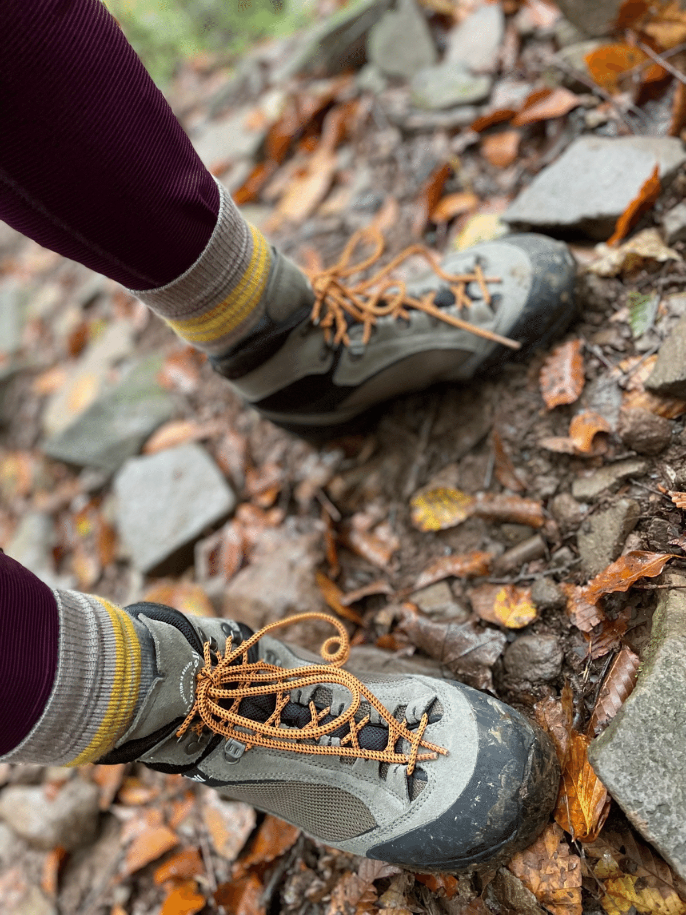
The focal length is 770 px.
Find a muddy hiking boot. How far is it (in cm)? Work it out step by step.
Position in the image: (341, 746)
Endpoints: (155, 684), (546, 812)
Size in pixels = √((546 − 155)² + (812 − 684)²) = 411 px
Real size ≈ 24.9 cm
Distance from the camera = focal length × real size ÷ size in pixels = 770 × 24.9 ÷ 411 = 46.6 cm
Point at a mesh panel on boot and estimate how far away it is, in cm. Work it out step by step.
Position in the image: (307, 807)
Endpoints: (227, 785), (375, 823)
Size in pixels = √((375 − 227)² + (823 − 785)²) = 153 px
Real size ≈ 9.5 cm
Distance from the camera = focal length × real size ÷ size in pixels = 770 × 9.5 ÷ 153 = 47.8 cm
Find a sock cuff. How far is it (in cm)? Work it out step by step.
Position in the image: (217, 286)
Endpoints: (187, 341), (250, 225)
Size in pixels = √((250 − 187)² + (341 − 225)²) = 132 px
Real size ≈ 8.7 cm
Distance from the camera = focal length × real size ÷ size in pixels = 770 × 8.7 ÷ 132 = 50.7 cm
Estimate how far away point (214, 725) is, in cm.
46.3
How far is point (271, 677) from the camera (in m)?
0.478
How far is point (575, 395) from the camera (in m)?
0.567
